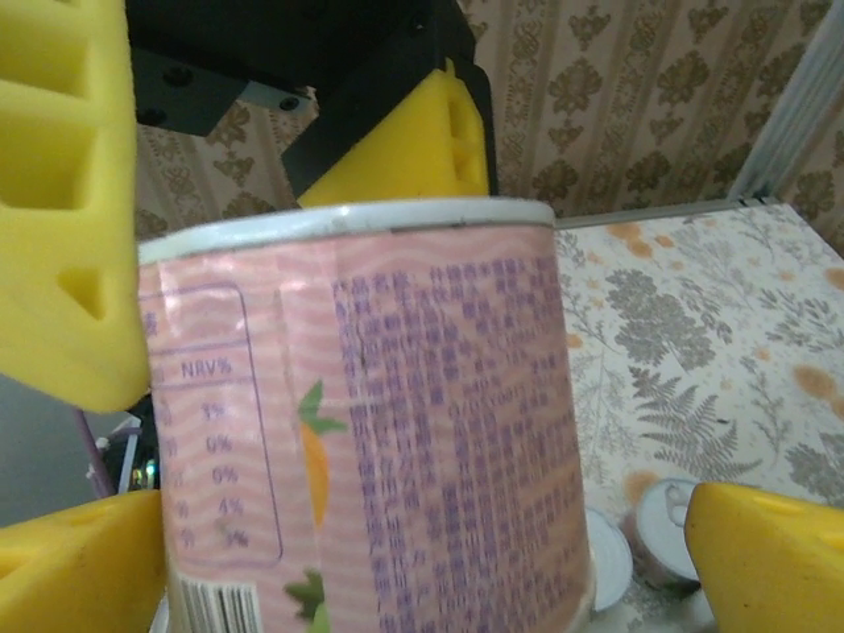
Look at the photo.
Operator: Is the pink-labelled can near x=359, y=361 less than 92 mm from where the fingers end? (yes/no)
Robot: Yes.
